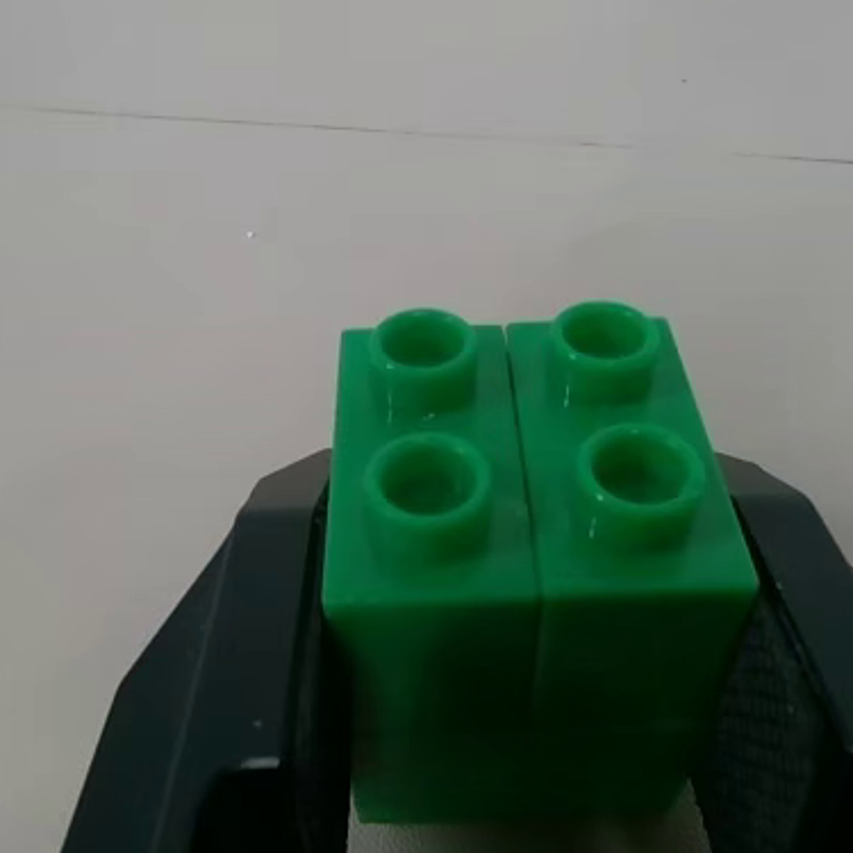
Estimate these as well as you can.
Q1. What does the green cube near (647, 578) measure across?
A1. Approx. 16 millimeters

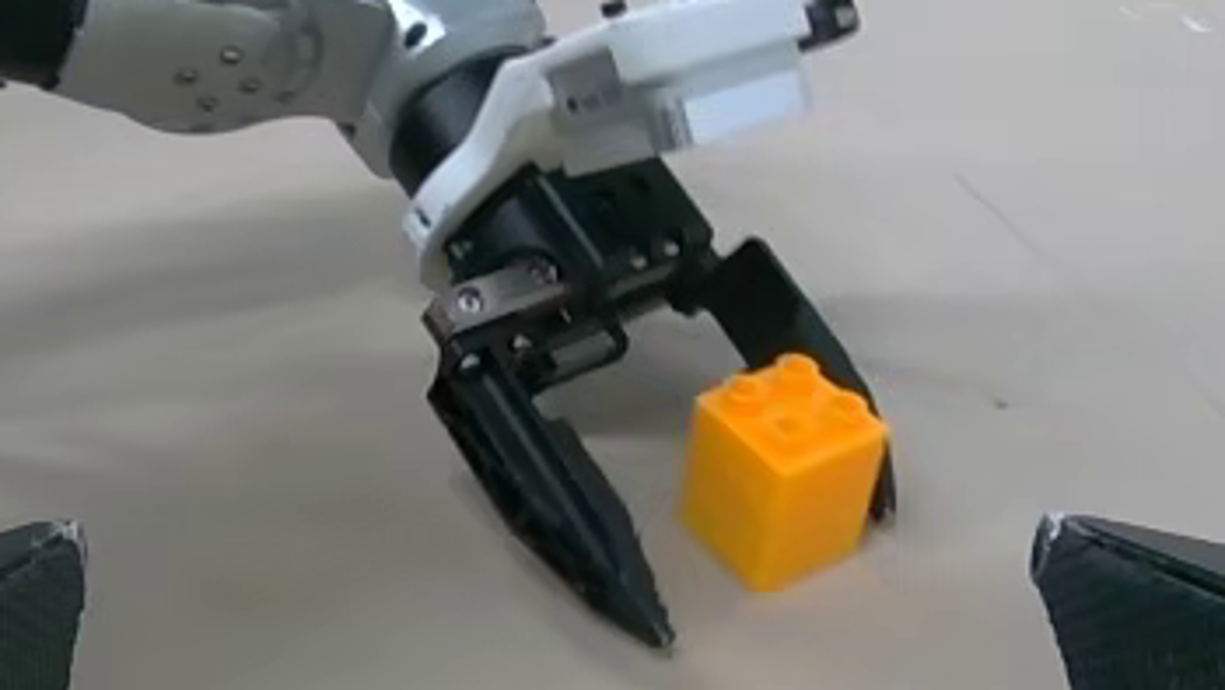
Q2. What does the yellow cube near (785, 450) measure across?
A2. Approx. 41 millimeters

